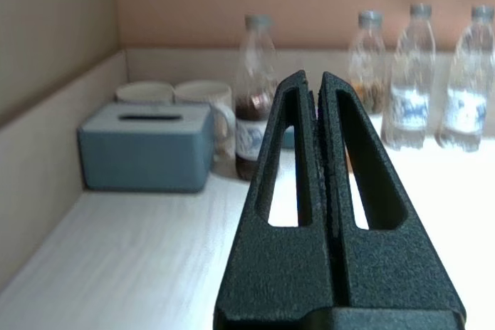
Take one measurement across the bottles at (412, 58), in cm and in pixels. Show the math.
Actual size ~ 23.0 cm
Endpoints: (402, 148), (419, 4)
Apparent size = sqrt((419 - 402)**2 + (148 - 4)**2) = 145 px
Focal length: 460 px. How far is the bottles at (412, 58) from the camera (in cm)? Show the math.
Depth = focal length * actual size / apparent size = 460 * 23.0 / 145 = 73.0 cm
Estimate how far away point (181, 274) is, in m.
0.474
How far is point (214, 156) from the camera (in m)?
0.716
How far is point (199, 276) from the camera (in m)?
0.469
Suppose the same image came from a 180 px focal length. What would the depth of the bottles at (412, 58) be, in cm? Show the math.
Depth = focal length * actual size / apparent size = 180 * 23.0 / 145 = 28.6 cm
